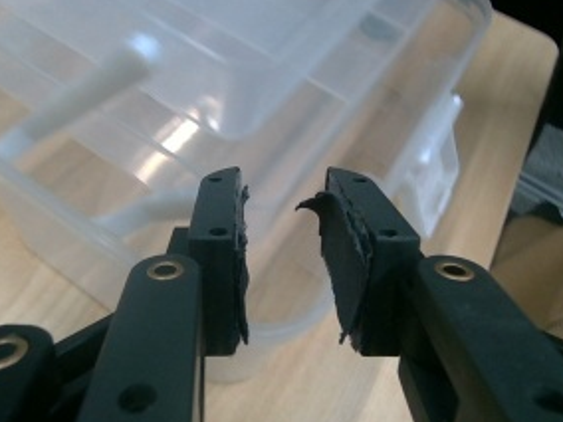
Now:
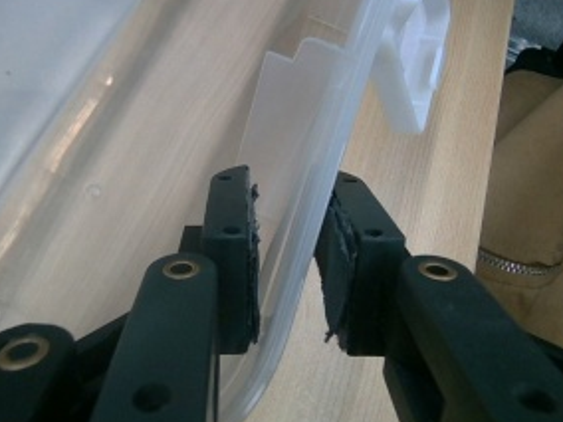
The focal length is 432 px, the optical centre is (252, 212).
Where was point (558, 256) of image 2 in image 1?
hidden
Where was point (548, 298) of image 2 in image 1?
hidden
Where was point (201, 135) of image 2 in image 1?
[280, 219]
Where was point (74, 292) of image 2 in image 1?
hidden
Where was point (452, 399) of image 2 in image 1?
on the gripper
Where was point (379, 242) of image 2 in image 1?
on the gripper
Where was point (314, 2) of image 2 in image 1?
[373, 143]
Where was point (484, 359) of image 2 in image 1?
on the gripper
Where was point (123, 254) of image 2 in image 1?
hidden
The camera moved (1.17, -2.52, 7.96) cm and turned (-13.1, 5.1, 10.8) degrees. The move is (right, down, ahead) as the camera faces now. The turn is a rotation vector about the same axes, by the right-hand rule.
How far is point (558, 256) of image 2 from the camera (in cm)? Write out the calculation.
In image 1: hidden, so can't triangulate
Depth ≈ 20.3 cm
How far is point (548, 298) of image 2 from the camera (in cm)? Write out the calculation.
In image 1: hidden, so can't triangulate
Depth ≈ 18.1 cm
